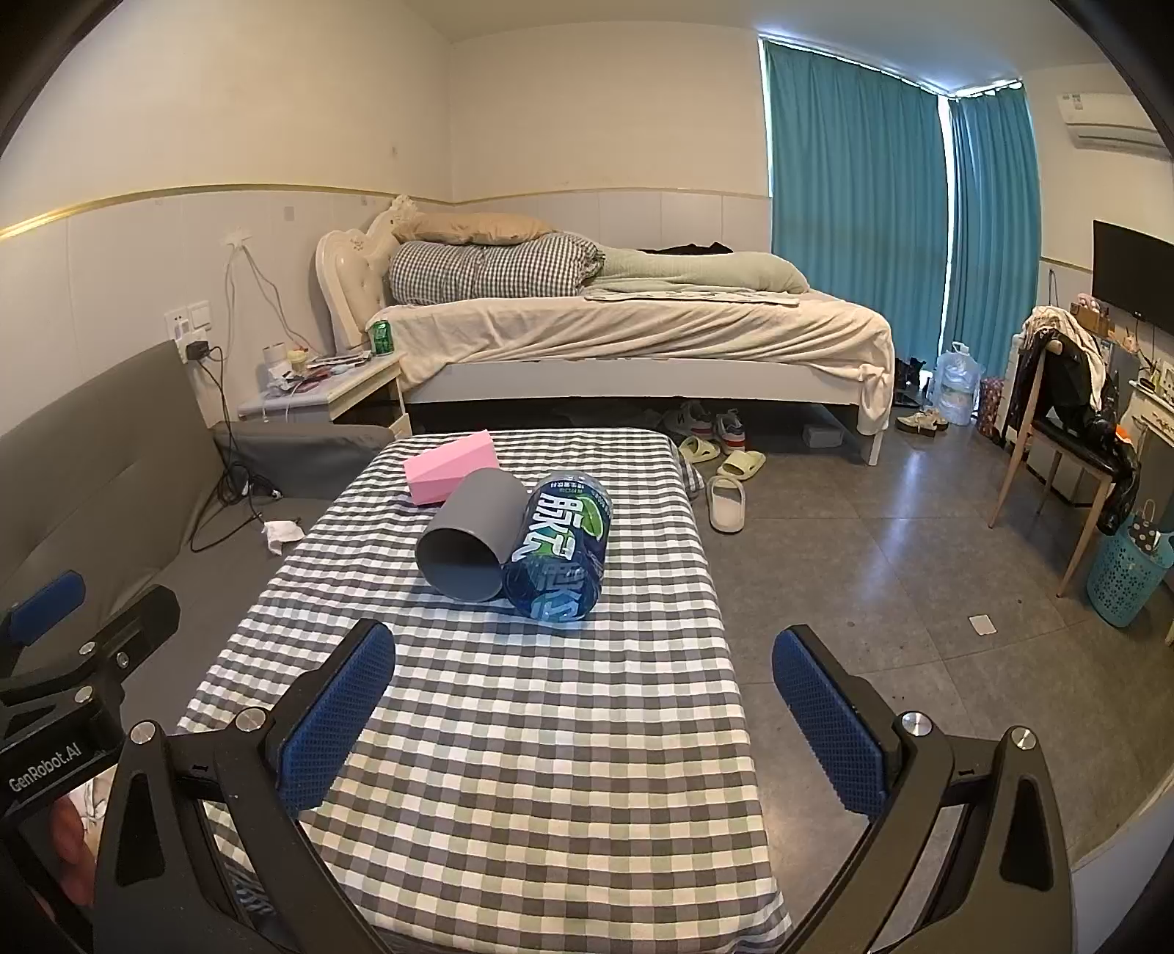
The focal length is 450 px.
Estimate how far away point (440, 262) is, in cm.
157.3
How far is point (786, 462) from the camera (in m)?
1.60
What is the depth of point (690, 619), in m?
0.31
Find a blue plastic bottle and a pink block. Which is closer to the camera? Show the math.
Blue plastic bottle: at (556, 561), depth: about 28.4 cm
Pink block: at (434, 472), depth: about 43.6 cm
Depths: 28.4 < 43.6
Closer: blue plastic bottle
